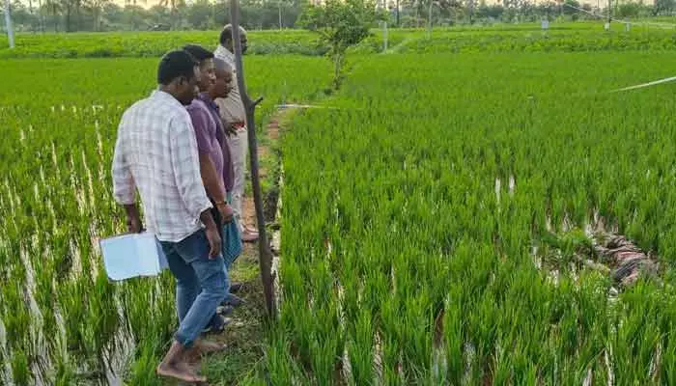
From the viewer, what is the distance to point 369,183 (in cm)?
485

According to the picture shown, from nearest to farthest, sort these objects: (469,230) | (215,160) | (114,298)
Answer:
(215,160)
(114,298)
(469,230)

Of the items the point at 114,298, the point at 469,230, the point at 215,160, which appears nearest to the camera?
the point at 215,160

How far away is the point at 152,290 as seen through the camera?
3.13 meters

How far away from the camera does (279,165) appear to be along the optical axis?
6.33 m

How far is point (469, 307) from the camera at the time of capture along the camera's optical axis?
8.89ft

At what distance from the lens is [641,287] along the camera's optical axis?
2.72 metres

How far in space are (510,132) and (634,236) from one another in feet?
10.3

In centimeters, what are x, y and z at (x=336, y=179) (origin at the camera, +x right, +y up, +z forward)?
(-1, 11, 510)

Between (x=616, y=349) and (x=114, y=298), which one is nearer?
(x=616, y=349)

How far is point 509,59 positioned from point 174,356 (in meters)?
18.5

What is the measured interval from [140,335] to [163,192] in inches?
35.5

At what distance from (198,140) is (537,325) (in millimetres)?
1596

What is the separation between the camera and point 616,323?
8.49ft

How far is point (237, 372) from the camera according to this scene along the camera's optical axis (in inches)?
100

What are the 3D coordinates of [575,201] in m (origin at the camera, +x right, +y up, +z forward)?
(1.72, -0.06, 4.26)

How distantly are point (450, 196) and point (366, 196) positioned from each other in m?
0.66

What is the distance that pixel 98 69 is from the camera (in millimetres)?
17859

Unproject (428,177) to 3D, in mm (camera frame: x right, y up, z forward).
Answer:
(769, 136, 4996)

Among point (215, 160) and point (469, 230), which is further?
point (469, 230)

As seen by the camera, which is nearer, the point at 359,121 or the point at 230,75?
the point at 230,75

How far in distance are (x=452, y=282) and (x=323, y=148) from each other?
3.49 meters

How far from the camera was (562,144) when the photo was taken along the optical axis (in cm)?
603
